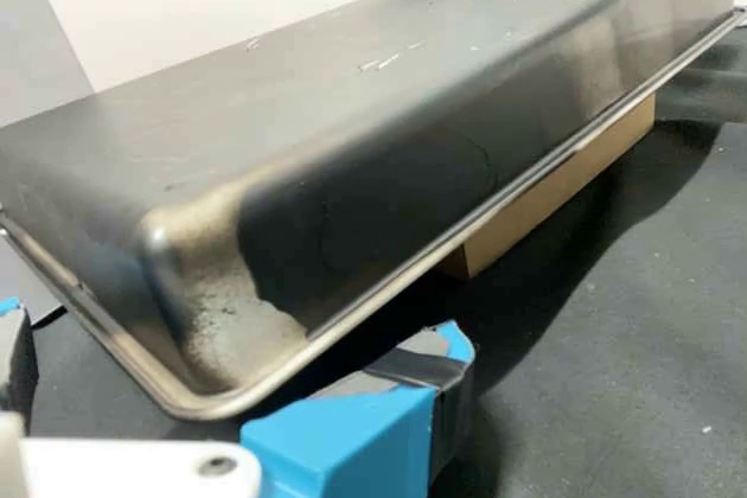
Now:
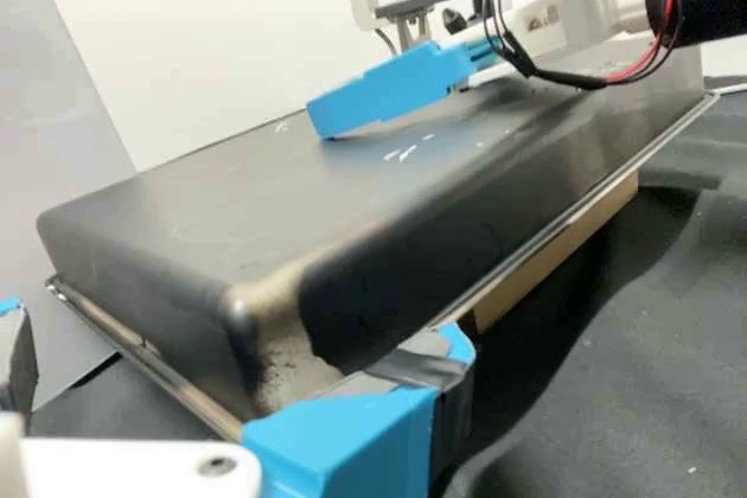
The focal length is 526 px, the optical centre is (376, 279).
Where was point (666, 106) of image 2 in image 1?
[693, 16]
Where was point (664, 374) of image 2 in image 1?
[676, 322]
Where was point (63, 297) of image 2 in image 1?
[5, 232]
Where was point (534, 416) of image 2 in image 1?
[526, 369]
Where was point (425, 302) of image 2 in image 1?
[401, 237]
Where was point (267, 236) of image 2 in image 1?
[209, 154]
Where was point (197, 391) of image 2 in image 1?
[132, 341]
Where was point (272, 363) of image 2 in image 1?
[203, 308]
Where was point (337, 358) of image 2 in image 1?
[291, 304]
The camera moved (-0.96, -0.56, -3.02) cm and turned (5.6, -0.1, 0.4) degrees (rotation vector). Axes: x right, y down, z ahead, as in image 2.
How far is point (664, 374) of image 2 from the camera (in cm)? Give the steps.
In image 1: (676, 322)
Lens distortion: small
Corrected for the turn = (676, 322) rotated by (-5.6, 0.1, -0.4) degrees = (682, 372)
Disparity in x = 682 − 664 = 18 px
Pixels from centre = 682 − 376 = 306 px
Depth = (focal length × move right − pixels from centre × move ahead) / disparity = (526 × (-0.96) − 306 × (-3.02)) / 18 = (-504.96 − (-924.12)) / 18 = 419.16 / 18 = 23.3 cm
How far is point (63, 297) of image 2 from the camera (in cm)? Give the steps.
In image 1: (5, 232)
Lens distortion: too large to triangulate
Depth ≈ 31.6 cm
